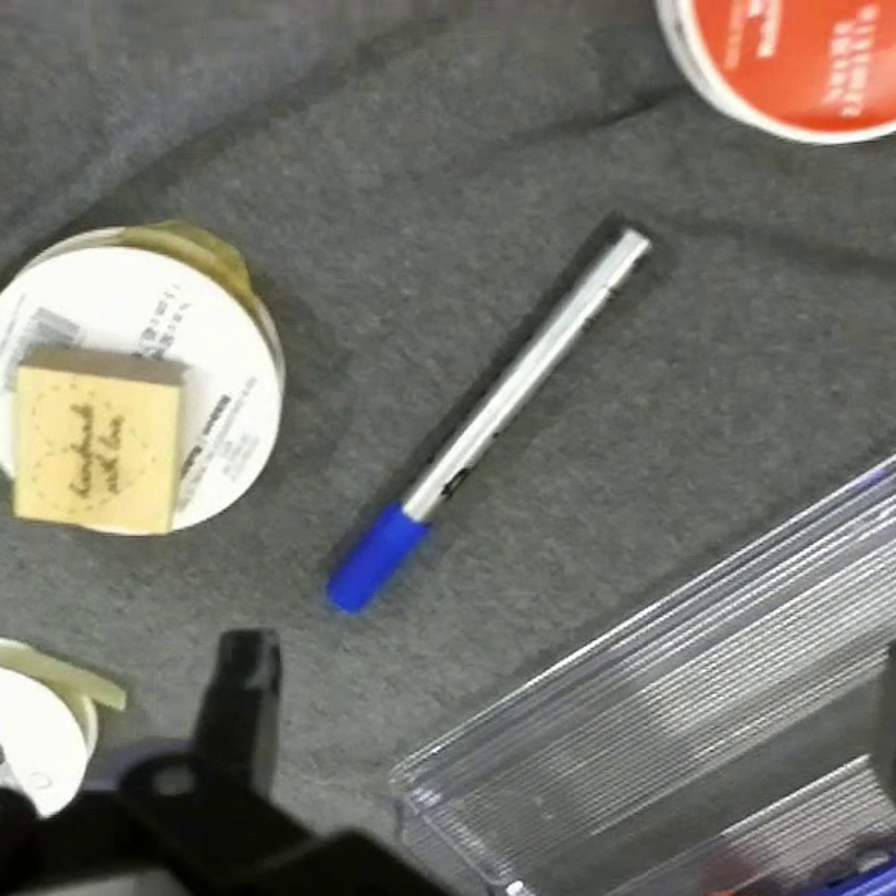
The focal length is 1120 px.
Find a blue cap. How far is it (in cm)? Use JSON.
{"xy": [395, 533], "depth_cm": 40.3}
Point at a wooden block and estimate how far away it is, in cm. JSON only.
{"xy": [95, 395], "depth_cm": 34.0}
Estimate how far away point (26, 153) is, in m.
0.35
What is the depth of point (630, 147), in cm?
34.6
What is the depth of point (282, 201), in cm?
35.4
